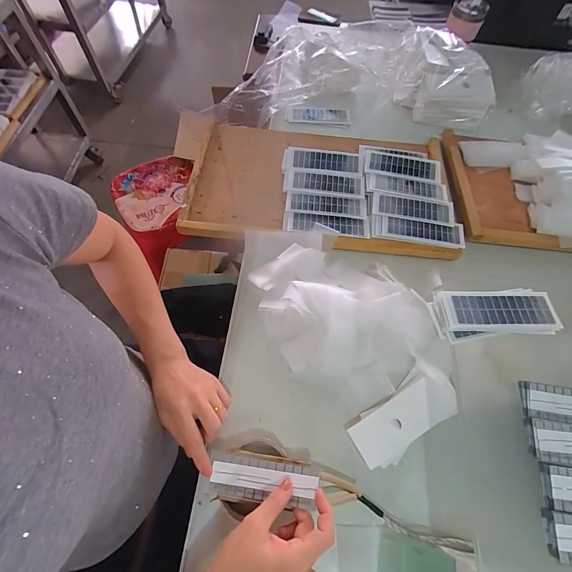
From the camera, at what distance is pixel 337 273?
52.7 centimetres

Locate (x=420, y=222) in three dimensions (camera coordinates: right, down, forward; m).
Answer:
(0.242, -0.114, 0.553)

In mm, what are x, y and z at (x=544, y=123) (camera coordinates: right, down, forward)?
(623, -392, 738)

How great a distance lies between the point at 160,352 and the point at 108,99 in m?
1.974

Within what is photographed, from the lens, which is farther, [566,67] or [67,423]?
[566,67]

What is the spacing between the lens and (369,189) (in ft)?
1.906

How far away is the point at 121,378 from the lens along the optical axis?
0.290m

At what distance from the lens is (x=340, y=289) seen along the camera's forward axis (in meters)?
0.483

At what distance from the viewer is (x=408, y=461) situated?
41.4 centimetres

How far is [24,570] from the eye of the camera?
214 millimetres

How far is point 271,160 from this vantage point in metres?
0.643

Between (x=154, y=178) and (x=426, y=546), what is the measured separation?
1120mm

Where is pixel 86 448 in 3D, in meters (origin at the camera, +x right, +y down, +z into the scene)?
(-0.164, 0.134, 0.256)

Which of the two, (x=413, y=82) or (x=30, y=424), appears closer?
(x=30, y=424)

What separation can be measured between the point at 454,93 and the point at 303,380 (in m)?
0.704

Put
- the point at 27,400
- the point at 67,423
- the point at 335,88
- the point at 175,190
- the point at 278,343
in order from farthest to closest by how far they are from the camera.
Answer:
1. the point at 175,190
2. the point at 335,88
3. the point at 278,343
4. the point at 67,423
5. the point at 27,400

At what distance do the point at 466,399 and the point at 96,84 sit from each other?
7.357 feet

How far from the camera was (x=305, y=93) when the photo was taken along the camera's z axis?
695 mm

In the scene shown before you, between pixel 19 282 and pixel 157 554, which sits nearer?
pixel 19 282

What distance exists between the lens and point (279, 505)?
1.068 ft

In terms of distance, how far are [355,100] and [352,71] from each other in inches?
2.71

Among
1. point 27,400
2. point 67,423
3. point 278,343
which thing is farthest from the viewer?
point 278,343

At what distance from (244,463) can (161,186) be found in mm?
924
